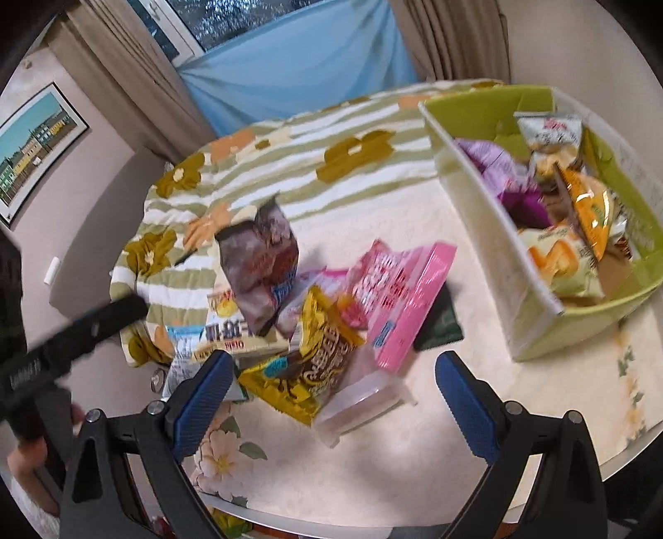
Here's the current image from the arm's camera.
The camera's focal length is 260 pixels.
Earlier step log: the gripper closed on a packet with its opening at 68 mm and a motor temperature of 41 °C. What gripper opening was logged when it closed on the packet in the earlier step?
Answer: The logged gripper opening was 68 mm.
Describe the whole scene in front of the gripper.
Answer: A gripper with blue pads reaches over a light table with a pile of colourful snack packets in the middle. A green box holding more packets sits on the right, and a striped floral cloth covers the back of the table. Behind it are a window with a blue cloth hung across it, brown curtains and a framed picture on the wall.
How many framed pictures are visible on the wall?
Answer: One
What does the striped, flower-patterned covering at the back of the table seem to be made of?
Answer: Fabric
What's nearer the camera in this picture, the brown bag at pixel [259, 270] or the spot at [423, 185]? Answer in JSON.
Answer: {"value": "brown bag at pixel [259, 270]"}
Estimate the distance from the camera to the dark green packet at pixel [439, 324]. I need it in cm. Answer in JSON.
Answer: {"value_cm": 22.7}
